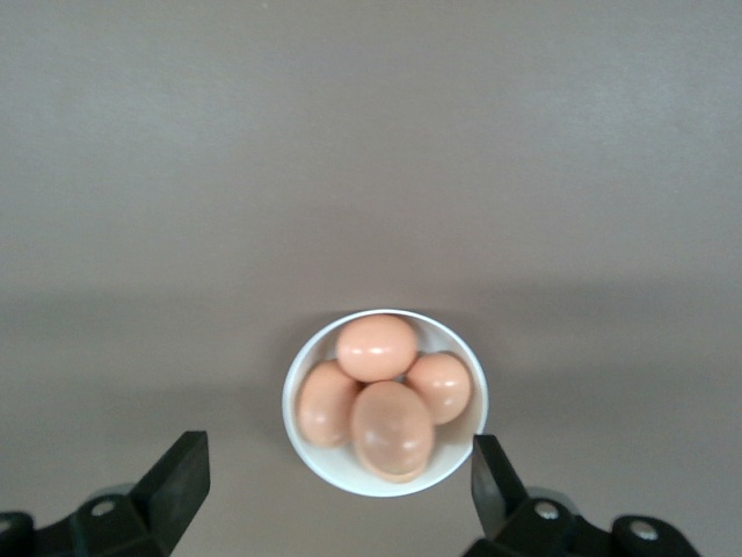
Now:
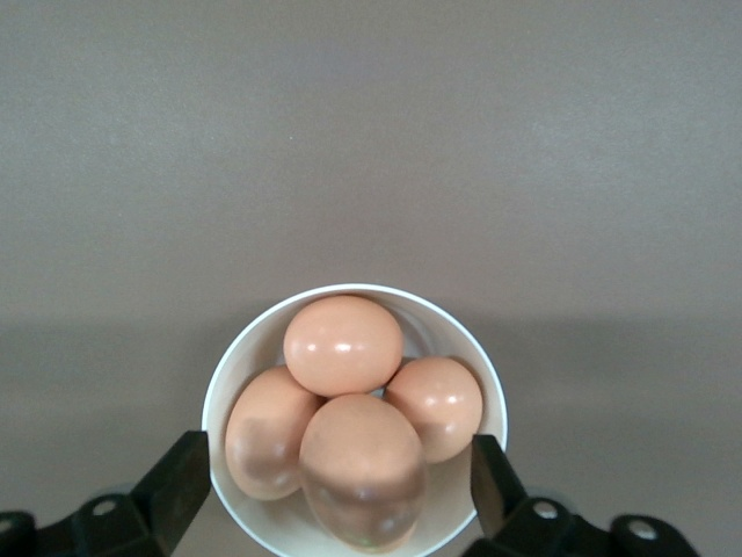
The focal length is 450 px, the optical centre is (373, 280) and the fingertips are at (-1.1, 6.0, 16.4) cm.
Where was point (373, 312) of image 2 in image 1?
[396, 325]
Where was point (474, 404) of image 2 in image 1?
[465, 386]
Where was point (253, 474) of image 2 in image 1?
[318, 432]
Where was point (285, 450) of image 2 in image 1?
[340, 418]
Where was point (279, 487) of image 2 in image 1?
[337, 441]
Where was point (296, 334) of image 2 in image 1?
[343, 343]
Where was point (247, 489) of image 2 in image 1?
[314, 441]
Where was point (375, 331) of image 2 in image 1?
[397, 339]
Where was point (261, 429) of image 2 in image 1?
[323, 405]
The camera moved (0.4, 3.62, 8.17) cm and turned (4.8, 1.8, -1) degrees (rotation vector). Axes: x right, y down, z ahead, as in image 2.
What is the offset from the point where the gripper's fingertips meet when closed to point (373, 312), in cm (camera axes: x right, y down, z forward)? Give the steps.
Match in image 1: (396, 325)
Lens distortion: small
Corrected for the turn = (396, 325) rotated by (-4.8, -1.8, 1) degrees = (381, 364)
Disparity in y = 364 - 312 = 52 px
Pixels from centre = 364 - 280 = 84 px
Depth = (focal length * move down - pixels from centre * move ahead) / disparity = (450 * 3.62 - 84 * 8.17) / 52 = (1629 - 686.28) / 52 = 942.72 / 52 = 18.1 cm
Right of the camera = (x - centre x) * depth / focal length = (373 - 373) * 18.1 / 450 = 0.0 cm
Down from the camera = (y - centre y) * depth / focal length = (312 - 280) * 18.1 / 450 = 1.3 cm
From the fingertips = (right, down, depth) - fingertips = (0.0, 1.3, 18.1) - (-1.1, 6.0, 16.4) = (1.1, -4.7, 1.7) cm
Would closing now pinch that exact spot? no
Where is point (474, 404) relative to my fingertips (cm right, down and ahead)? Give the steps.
Match in image 1: (465, 386)
Lens distortion: small
Corrected for the turn = (465, 386) rotated by (-4.8, -1.8, 1) degrees = (450, 427)
Disparity in x = 450 - 474 = -24 px
Pixels from centre = 450 - 373 = 77 px
Depth = (focal length * move right - pixels from centre * move ahead) / disparity = (450 * 0.4 - 77 * 8.17) / (-24) = (180 - 629.09) / (-24) = -449.09 / (-24) = 18.7 cm
Right of the camera = (x - centre x) * depth / focal length = (474 - 373) * 18.7 / 450 = 4.2 cm
Down from the camera = (y - centre y) * depth / focal length = (404 - 280) * 18.7 / 450 = 5.2 cm
From the fingertips = (right, down, depth) - fingertips = (4.2, 5.2, 18.7) - (-1.1, 6.0, 16.4) = (5.3, -0.8, 2.3) cm
Would closing now pinch that exact spot? no
